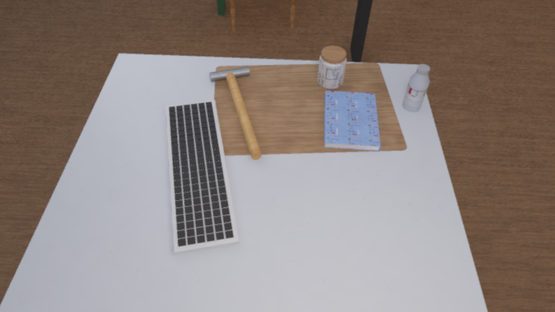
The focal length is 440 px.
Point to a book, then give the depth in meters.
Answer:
(351, 121), 1.109 meters

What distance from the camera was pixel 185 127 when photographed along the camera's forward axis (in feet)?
3.568

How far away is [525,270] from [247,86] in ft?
4.440

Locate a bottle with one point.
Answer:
(416, 89)

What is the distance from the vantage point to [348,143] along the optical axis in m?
1.056

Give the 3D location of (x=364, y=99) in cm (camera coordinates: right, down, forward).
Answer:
(23.1, -14.9, 116.4)

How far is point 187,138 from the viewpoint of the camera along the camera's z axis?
1.060m

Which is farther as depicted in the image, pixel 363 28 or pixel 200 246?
pixel 363 28

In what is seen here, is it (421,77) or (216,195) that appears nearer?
(216,195)

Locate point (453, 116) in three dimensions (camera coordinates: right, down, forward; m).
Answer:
(0.933, -0.208, 2.331)

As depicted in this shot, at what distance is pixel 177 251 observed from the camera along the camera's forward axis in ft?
2.827

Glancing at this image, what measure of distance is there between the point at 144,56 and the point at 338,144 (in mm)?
650

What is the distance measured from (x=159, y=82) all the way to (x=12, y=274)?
1075 mm

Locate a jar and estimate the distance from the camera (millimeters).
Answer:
[332,67], 1154 millimeters

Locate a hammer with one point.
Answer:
[239, 104]

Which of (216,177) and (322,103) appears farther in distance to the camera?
(322,103)

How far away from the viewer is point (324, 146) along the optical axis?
1071 millimetres

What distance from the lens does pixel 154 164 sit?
1.025 metres

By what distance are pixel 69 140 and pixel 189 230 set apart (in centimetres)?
155.6

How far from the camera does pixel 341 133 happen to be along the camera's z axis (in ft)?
3.540

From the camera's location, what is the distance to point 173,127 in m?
1.084
